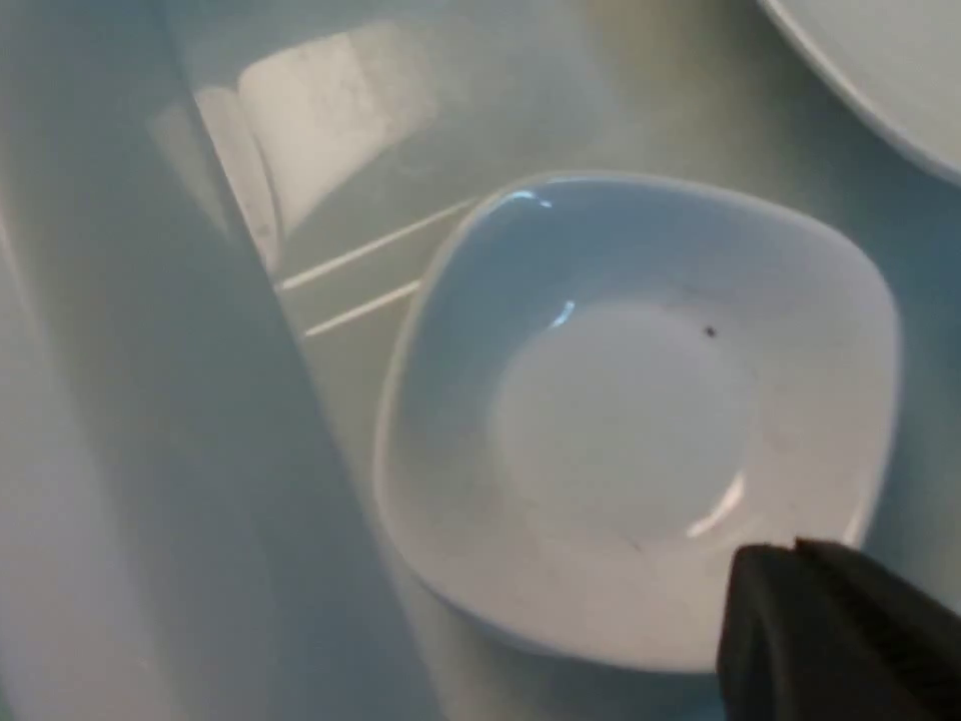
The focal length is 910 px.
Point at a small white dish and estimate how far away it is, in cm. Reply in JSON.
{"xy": [640, 397], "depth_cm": 26.5}
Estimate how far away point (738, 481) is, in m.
0.25
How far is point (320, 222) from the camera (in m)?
0.31
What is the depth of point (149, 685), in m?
0.15
